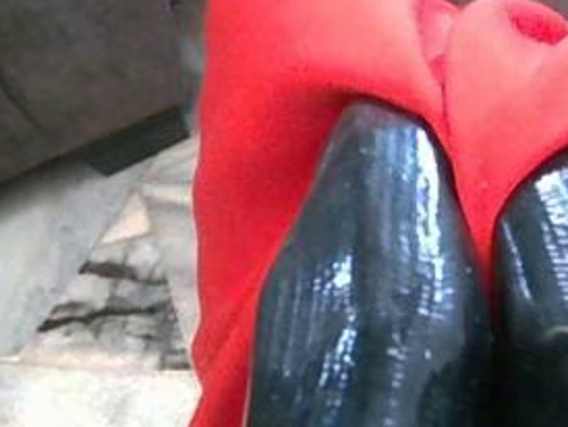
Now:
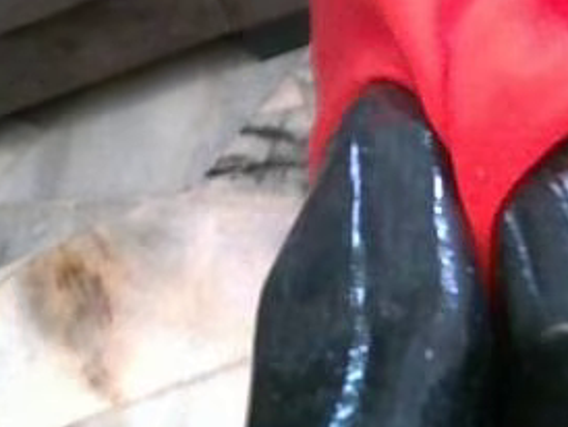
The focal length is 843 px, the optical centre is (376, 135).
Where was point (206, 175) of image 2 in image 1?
[39, 329]
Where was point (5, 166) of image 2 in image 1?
out of view
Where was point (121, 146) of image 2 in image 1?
out of view
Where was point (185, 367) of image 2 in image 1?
out of view
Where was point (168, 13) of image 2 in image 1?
out of view
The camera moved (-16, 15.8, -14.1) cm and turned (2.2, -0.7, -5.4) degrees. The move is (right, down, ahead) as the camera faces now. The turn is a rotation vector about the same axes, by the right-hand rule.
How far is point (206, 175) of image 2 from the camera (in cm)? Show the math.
Match in image 1: (39, 329)
Lens distortion: small
Without the rotation = (39, 329) rotated by (-2.2, 0.7, 5.4) degrees = (30, 330)
Disparity in x = 30 − 206 = -176 px
Pixels from centre = 30 − 376 = -346 px
Depth = (focal length × move right − pixels from centre × move ahead) / disparity = (843 × (-16) − (-346) × (-14.1)) / (-176) = (-13488 − 4878.6) / (-176) = -18366.6 / (-176) = 104.4 cm
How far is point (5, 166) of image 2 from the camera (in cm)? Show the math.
Match in image 1: out of view, so can't triangulate
Depth ≈ 110.9 cm
